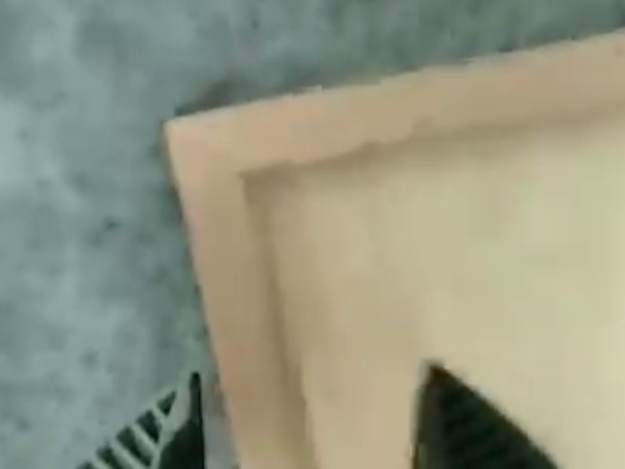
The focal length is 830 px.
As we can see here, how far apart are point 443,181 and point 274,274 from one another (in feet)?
0.099

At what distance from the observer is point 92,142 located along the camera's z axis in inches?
4.94

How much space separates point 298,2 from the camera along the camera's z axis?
126 mm

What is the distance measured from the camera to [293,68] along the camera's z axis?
12.7 cm

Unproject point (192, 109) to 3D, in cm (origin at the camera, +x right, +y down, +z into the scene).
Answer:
(-1.8, -1.9, 12.7)

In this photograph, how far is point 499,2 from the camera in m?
0.130

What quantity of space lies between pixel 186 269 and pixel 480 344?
50 millimetres

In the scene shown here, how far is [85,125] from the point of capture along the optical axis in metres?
0.125

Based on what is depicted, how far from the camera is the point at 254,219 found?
0.127 meters

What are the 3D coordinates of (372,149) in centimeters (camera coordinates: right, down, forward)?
(0.9, -1.3, 12.8)

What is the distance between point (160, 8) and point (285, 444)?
69mm

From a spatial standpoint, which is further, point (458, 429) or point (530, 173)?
point (530, 173)

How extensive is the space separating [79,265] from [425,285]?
0.179 feet

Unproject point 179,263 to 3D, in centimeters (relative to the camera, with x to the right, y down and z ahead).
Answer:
(-2.1, 0.5, 13.0)

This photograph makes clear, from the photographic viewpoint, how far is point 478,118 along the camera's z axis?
127 mm

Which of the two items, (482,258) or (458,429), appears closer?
(458,429)

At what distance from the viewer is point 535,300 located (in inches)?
5.37

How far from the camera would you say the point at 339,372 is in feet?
0.438

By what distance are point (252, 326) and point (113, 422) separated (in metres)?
0.029
